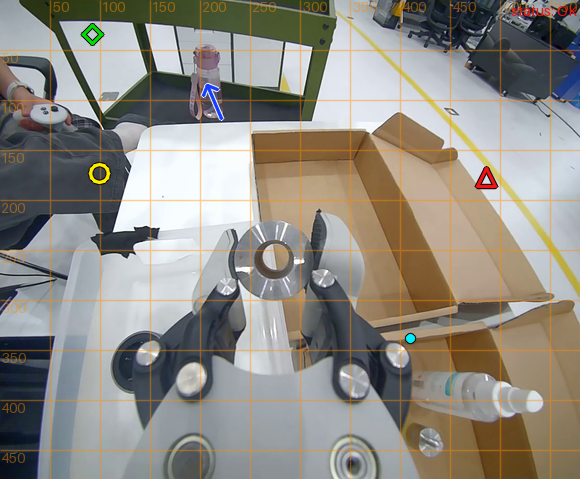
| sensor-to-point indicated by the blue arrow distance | 27.6 in |
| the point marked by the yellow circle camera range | 16.2 in |
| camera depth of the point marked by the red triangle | 54.6 in |
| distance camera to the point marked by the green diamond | 79.7 in |
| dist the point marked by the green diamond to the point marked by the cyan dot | 137.9 in |
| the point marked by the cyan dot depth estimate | 8.6 in |
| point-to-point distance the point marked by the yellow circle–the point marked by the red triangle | 79.5 in |
